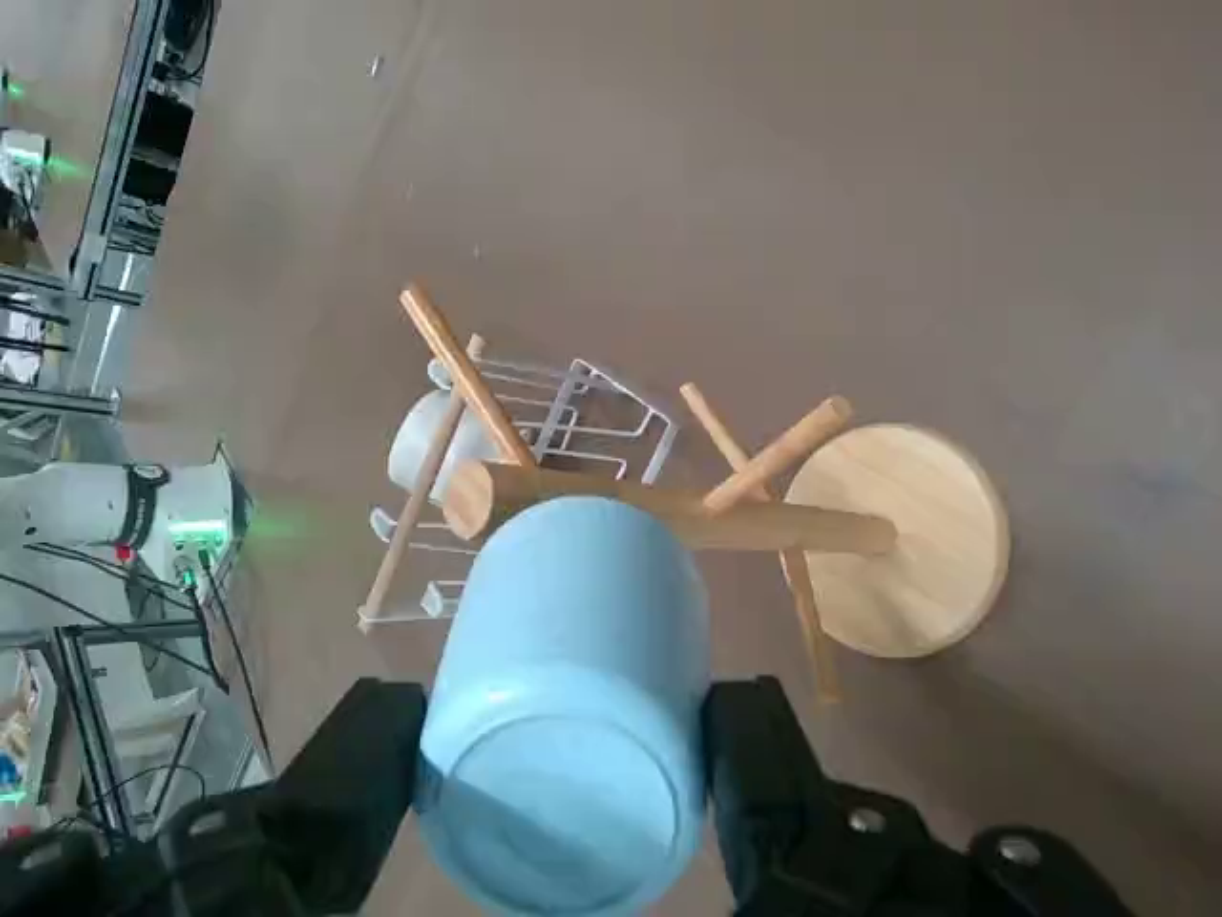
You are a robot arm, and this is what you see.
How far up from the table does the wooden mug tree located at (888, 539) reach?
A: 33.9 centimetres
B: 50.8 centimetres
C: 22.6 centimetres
A
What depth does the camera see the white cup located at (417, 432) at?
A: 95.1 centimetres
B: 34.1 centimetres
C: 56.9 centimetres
C
